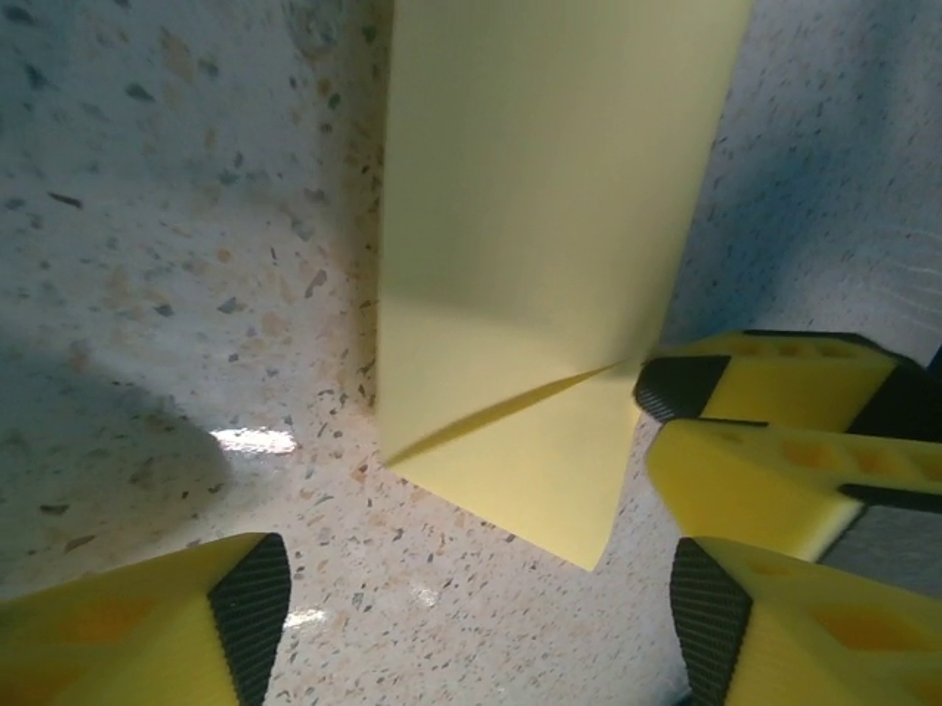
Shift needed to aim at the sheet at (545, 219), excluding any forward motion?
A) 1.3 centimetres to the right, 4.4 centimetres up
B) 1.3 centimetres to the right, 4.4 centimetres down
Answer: A) 1.3 centimetres to the right, 4.4 centimetres up
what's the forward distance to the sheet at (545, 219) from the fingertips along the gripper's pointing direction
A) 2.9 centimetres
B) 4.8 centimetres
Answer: B) 4.8 centimetres
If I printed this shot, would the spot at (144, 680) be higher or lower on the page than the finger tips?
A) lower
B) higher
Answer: A) lower
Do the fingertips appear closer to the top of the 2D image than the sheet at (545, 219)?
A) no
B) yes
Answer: A) no
